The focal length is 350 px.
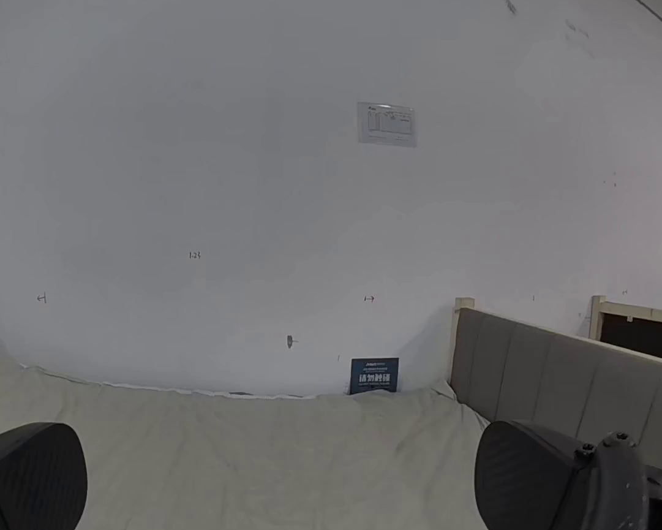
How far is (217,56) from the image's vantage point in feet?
3.631

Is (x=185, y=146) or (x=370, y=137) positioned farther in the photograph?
(x=370, y=137)

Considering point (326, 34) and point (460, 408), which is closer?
point (460, 408)

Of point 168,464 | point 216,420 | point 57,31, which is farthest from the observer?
point 57,31

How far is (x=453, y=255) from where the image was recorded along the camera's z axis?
1.273 meters

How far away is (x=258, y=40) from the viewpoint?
1.130m

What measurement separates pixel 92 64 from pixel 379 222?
1.316m

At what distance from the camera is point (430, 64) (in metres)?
1.246

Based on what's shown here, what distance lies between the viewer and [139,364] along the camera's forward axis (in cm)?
108.7

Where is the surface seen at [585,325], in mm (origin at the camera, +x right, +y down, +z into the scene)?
(1241, 292, 1400)

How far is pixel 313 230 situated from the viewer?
118.6 cm

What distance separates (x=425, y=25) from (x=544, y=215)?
95.9 centimetres

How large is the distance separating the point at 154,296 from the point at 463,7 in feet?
5.990

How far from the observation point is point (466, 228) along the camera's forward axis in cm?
128.0

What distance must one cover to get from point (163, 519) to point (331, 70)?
1.412m

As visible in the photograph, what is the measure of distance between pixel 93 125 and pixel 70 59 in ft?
1.230

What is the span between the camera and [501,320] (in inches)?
36.43

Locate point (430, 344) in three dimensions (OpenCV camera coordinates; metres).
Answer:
(0.377, 0.295, 1.263)

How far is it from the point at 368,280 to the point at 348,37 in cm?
94.8

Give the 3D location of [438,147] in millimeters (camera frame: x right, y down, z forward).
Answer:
(420, -444, 1256)

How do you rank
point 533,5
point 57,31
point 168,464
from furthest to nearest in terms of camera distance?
point 533,5, point 57,31, point 168,464

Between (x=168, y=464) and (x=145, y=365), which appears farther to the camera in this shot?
(x=145, y=365)

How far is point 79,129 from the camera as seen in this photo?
102.4 centimetres
